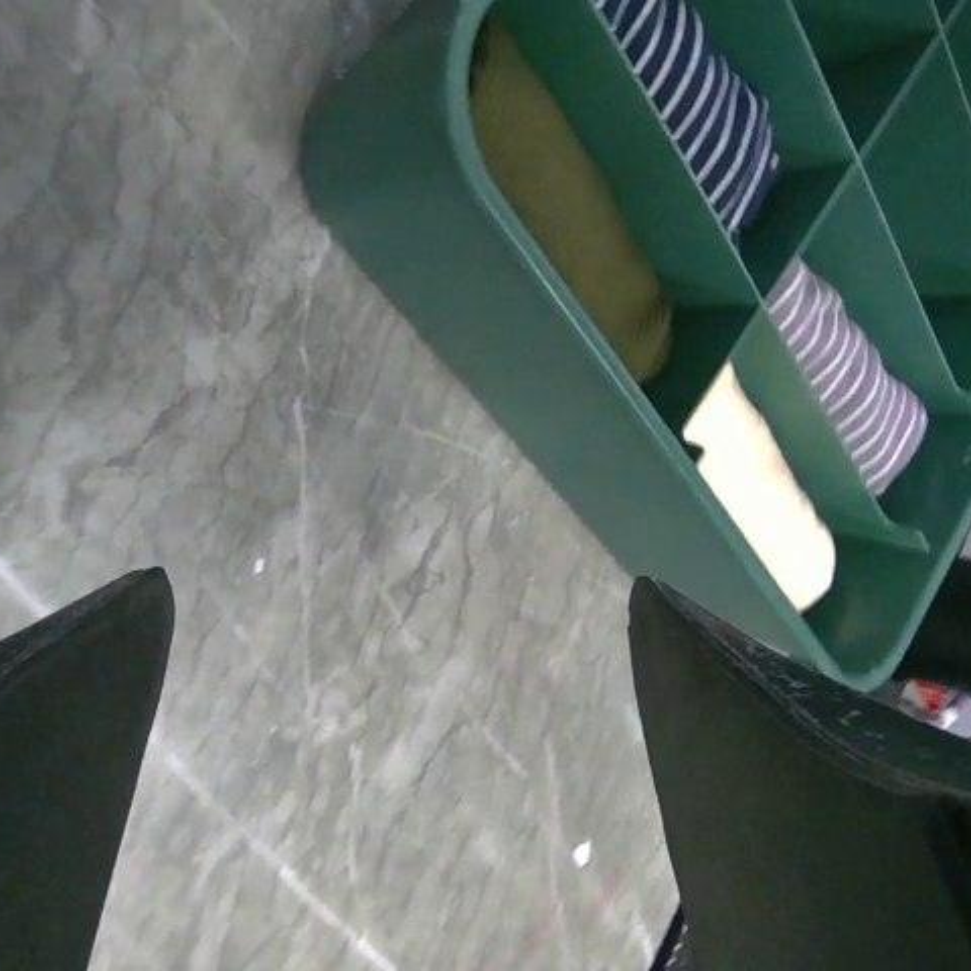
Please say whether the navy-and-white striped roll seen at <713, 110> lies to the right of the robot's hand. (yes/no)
Yes.
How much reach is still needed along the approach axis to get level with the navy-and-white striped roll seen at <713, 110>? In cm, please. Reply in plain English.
Along the gripper's pointing direction, the navy-and-white striped roll seen at <713, 110> lies ahead of the fingertips by 14.9 centimetres.
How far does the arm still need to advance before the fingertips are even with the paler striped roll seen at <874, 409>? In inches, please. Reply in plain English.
The forward offset of the paler striped roll seen at <874, 409> from the gripper's fingertips along the gripper's pointing direction is 4.8 inches.
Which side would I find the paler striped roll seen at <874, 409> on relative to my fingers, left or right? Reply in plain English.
To reach the paler striped roll seen at <874, 409>, the hand has to go right.
